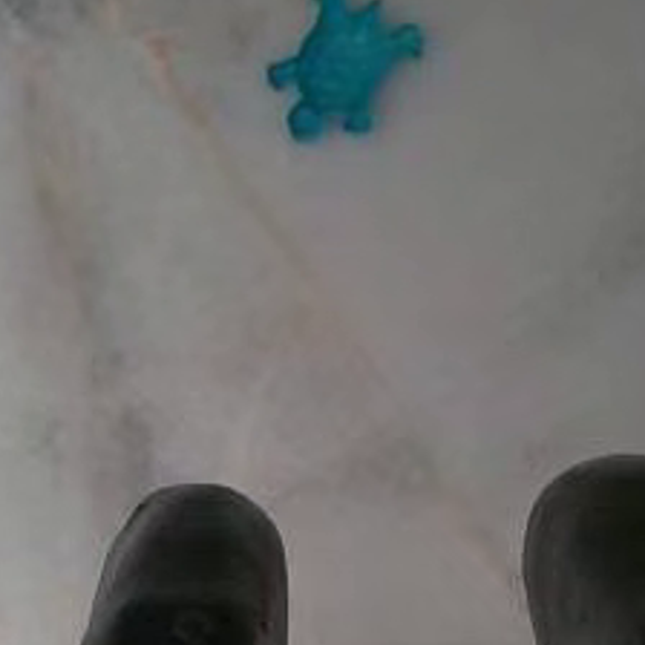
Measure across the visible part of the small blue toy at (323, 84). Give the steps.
Physical size ~ 9.3 cm
Edges: (291, 132), (380, 1)
Size in the image = sqrt((380 - 291)**2 + (132 - 1)**2) = 158 px
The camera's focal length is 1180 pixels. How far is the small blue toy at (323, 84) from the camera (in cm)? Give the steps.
Distance = focal length * physical size / size in the image = 1180 * 9.3 / 158 = 69.5 cm
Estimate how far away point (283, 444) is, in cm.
67.1
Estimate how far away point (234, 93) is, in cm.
68.7
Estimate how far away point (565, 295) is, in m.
0.677
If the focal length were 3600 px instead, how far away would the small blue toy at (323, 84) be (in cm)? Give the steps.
Distance = focal length * physical size / size in the image = 3600 * 9.3 / 158 = 211.9 cm
